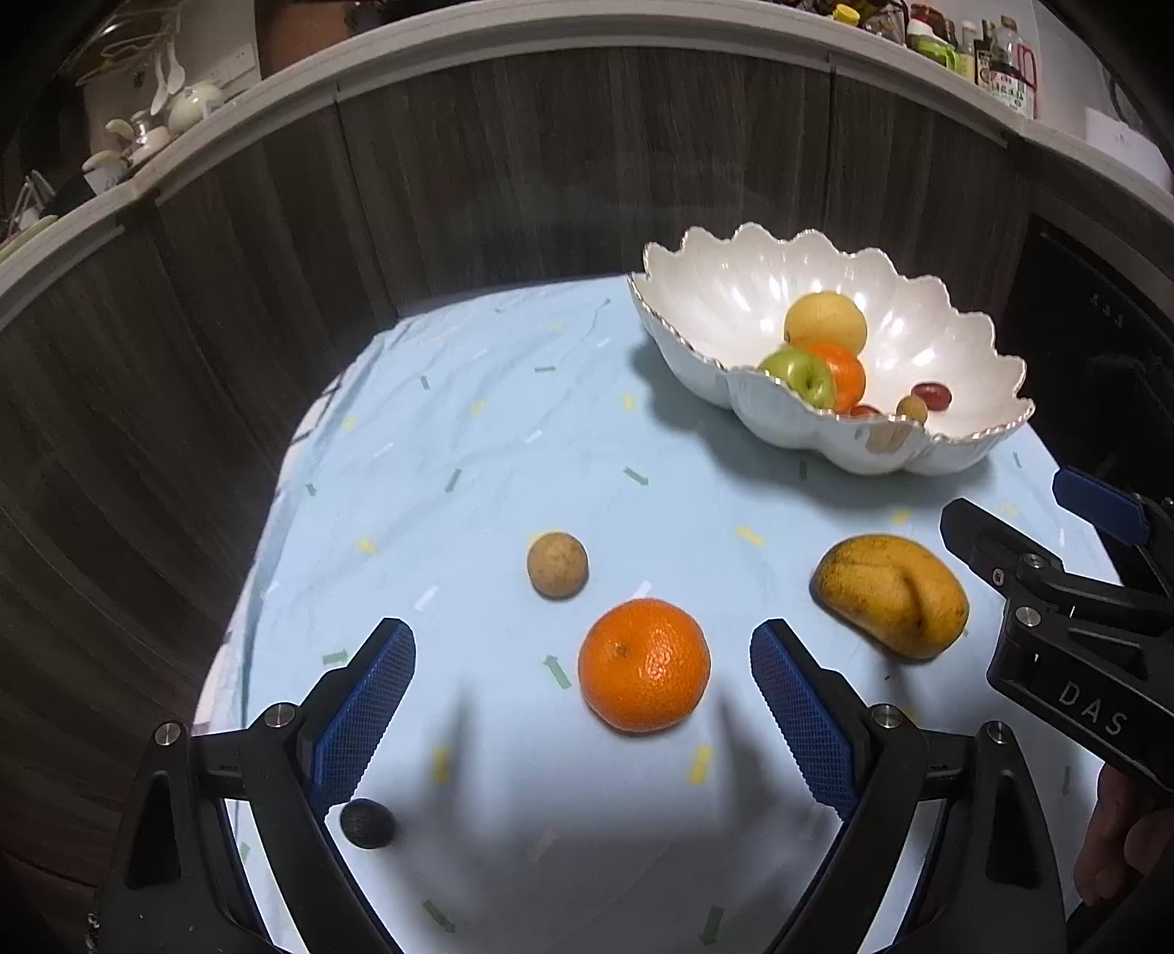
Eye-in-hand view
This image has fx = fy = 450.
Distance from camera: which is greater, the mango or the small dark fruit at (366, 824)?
Of the pair the mango and the small dark fruit at (366, 824), the one farther out is the mango.
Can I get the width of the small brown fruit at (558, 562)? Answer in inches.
The real width of the small brown fruit at (558, 562) is roughly 1.0 inches.
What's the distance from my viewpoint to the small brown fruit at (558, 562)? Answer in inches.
The small brown fruit at (558, 562) sits 7.2 inches from the camera.
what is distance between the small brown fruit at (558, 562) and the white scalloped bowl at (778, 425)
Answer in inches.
The distance from the small brown fruit at (558, 562) to the white scalloped bowl is 4.6 inches.
